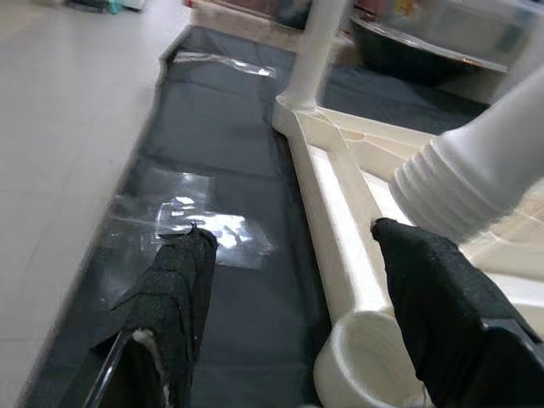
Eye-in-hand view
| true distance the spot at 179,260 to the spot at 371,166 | 36 cm |
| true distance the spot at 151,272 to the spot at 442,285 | 6 cm |
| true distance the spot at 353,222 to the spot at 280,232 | 6 cm |
